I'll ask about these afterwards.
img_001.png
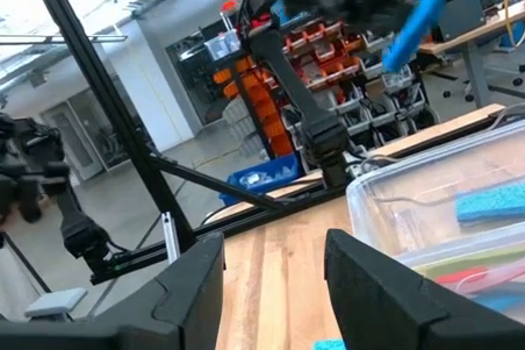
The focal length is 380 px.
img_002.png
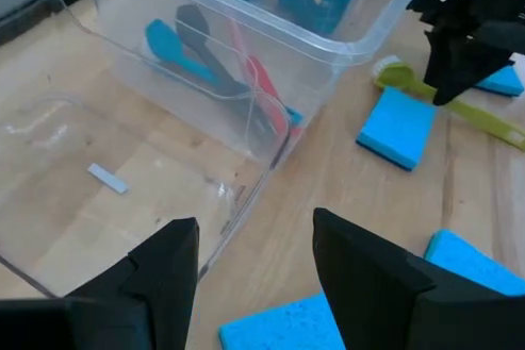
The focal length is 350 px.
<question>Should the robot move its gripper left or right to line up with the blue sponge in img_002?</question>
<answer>right</answer>
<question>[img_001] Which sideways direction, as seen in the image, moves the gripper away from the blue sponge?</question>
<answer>left</answer>
